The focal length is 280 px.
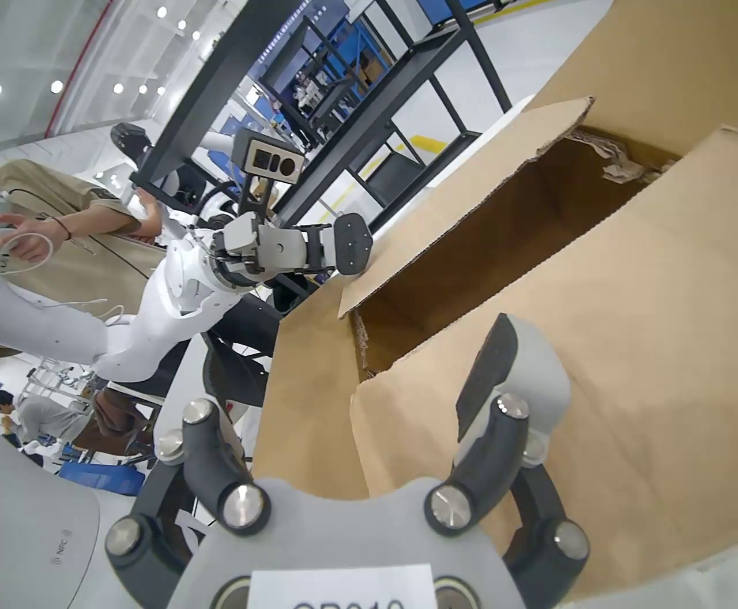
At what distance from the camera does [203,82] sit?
556 mm

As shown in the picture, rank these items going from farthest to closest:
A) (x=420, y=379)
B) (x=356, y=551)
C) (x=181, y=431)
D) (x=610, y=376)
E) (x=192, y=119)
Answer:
(x=192, y=119), (x=420, y=379), (x=610, y=376), (x=181, y=431), (x=356, y=551)

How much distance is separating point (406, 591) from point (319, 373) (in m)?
0.21

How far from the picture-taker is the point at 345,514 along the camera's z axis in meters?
0.06

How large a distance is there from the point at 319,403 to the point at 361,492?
79mm

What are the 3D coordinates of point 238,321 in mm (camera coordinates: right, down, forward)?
(-358, 41, 879)

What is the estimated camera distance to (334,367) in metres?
0.25

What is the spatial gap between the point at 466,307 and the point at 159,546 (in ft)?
1.18

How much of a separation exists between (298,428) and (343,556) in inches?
7.28

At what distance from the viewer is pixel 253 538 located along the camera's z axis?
0.06m

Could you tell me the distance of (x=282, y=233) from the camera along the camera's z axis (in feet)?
0.92

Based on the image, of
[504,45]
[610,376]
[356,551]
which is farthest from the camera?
[504,45]

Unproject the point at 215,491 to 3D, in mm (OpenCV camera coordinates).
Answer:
(-31, 41, 64)

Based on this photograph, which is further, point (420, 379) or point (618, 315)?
point (420, 379)

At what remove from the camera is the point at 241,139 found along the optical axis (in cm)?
27.0

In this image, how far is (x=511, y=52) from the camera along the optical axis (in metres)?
1.91

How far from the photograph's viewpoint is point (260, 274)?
0.27 meters

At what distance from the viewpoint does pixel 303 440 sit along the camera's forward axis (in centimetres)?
21.8

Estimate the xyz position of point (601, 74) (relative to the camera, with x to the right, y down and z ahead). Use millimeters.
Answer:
(185, -176, 181)

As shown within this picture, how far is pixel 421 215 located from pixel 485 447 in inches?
9.66

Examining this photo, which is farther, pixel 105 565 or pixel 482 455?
pixel 105 565

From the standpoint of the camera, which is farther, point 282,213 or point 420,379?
point 282,213

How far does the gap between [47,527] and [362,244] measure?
0.48m
